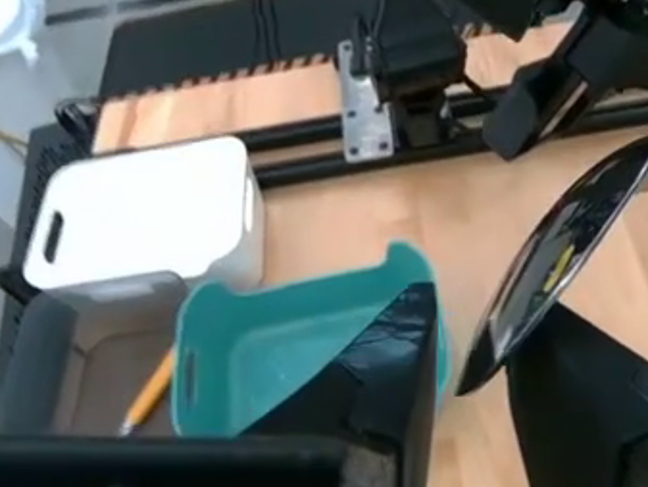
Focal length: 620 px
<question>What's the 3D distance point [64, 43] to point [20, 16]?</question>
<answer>As the crow flies, point [64, 43] to point [20, 16] is 1.03 metres.</answer>
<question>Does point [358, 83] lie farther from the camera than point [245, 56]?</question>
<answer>no</answer>
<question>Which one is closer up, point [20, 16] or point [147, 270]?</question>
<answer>Comparing point [20, 16] and point [147, 270], the smaller distance from the camera belongs to point [147, 270].</answer>
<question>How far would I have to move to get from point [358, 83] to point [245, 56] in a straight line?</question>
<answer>The real-world distance between point [358, 83] and point [245, 56] is approximately 1.49 metres.</answer>
